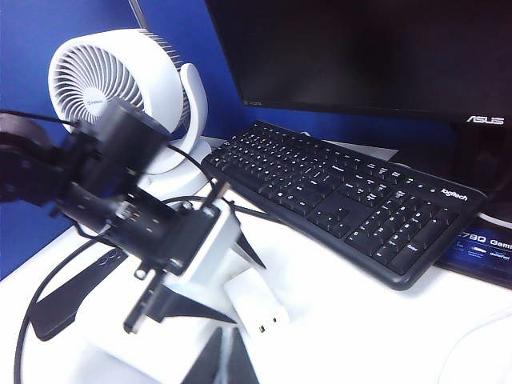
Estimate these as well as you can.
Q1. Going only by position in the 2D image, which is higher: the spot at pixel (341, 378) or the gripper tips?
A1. the gripper tips

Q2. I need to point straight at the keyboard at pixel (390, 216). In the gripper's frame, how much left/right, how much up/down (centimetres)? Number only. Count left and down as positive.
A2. [-15.4, 16.6]

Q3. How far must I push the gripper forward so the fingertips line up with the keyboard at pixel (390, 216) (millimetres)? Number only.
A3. 288

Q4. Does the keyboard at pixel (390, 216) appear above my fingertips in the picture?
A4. yes

